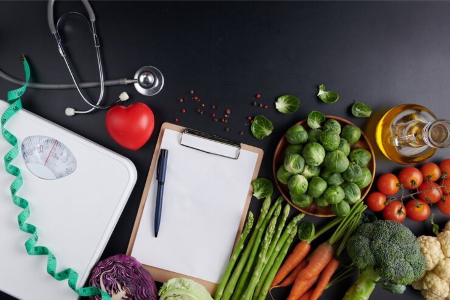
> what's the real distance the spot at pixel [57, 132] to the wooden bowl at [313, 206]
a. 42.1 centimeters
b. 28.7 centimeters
a.
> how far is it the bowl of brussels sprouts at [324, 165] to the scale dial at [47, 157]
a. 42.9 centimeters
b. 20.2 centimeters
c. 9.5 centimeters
a.
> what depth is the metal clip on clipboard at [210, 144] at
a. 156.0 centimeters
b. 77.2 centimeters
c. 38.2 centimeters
b.
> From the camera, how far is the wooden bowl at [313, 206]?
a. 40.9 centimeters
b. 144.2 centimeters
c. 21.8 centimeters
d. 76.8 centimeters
d.
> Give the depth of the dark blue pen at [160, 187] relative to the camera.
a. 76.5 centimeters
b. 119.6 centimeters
a.
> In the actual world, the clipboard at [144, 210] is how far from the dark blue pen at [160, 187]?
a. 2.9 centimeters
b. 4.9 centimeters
b.
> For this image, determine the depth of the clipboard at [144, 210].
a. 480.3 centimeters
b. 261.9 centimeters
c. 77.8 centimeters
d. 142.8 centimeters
c.
